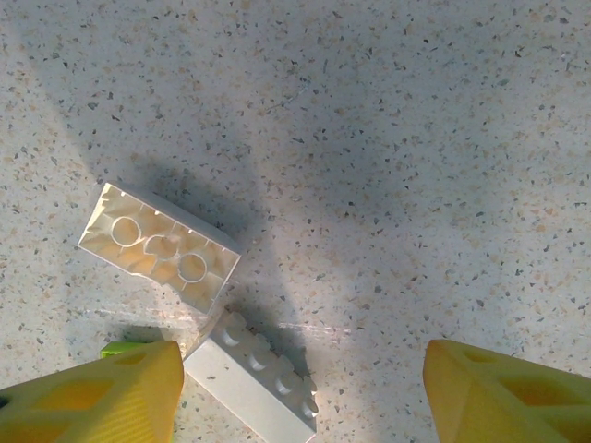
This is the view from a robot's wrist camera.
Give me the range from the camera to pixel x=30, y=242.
7.0 in
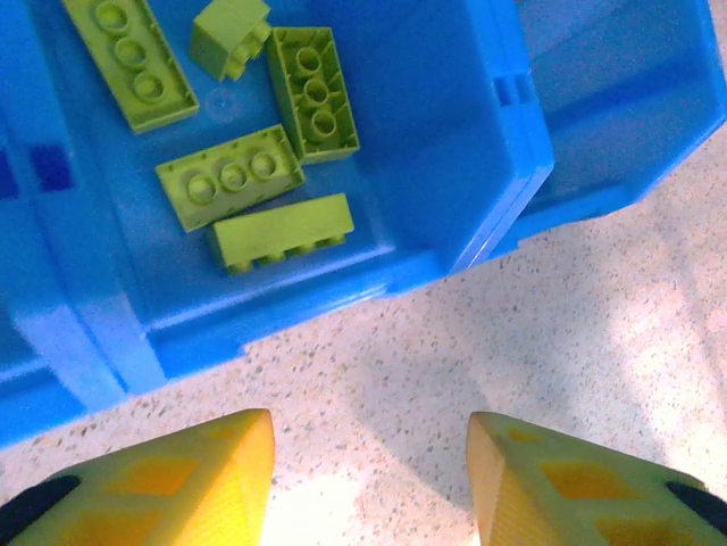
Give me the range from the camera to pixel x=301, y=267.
9.1 in
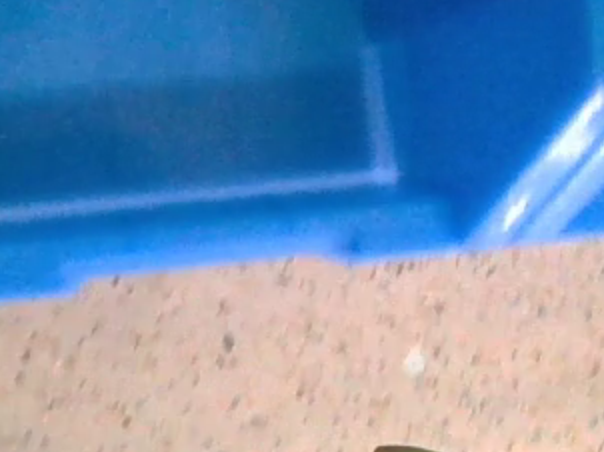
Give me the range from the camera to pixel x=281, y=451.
10.2 in
